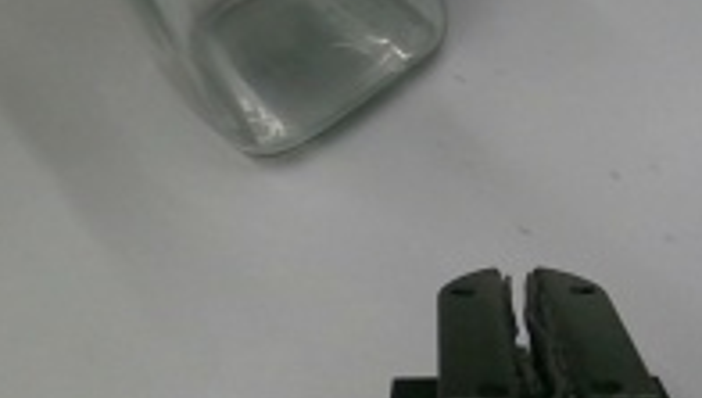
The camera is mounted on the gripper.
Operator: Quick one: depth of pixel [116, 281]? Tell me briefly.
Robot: In this image, the depth of pixel [116, 281] is roughly 8.1 inches.
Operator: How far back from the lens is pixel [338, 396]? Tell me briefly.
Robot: The distance between the lens and pixel [338, 396] is 6.8 inches.
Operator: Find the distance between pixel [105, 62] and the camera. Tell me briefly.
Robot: Relative to the camera, pixel [105, 62] sits at a depth of 10.0 inches.
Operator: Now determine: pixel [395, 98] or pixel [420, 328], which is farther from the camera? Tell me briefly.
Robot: From the camera's viewpoint, the farther of pixel [395, 98] and pixel [420, 328] is pixel [395, 98].
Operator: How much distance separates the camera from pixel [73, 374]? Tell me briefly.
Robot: From the lens, pixel [73, 374] is about 7.6 inches away.
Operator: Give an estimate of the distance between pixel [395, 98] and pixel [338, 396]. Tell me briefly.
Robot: The distance of pixel [395, 98] from pixel [338, 396] is about 3.4 inches.
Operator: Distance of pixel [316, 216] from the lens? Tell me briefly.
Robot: In camera coordinates, pixel [316, 216] has a depth of 8.0 inches.
